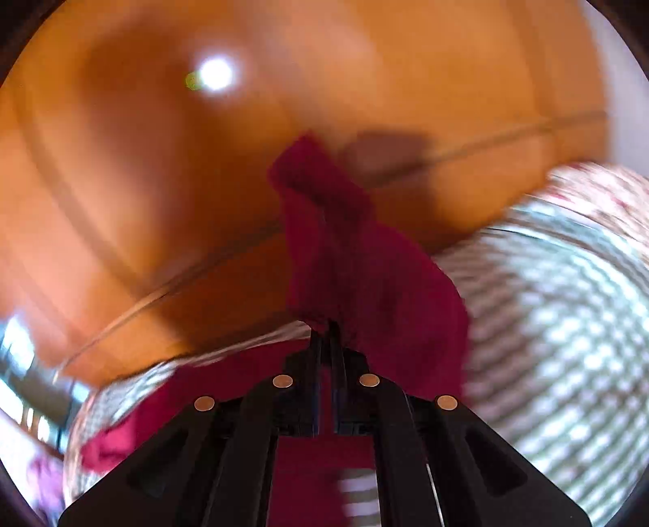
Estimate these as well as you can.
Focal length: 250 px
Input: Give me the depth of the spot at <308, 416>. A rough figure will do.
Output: 0.07 m
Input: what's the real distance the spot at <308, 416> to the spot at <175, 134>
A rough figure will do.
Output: 0.29 m
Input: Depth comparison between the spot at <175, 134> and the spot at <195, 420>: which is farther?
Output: the spot at <175, 134>
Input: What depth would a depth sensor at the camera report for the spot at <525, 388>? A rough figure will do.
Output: 0.16 m
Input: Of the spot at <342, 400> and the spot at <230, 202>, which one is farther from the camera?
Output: the spot at <230, 202>
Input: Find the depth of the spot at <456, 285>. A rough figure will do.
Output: 0.27 m
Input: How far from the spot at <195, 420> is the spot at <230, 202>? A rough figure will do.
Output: 0.26 m
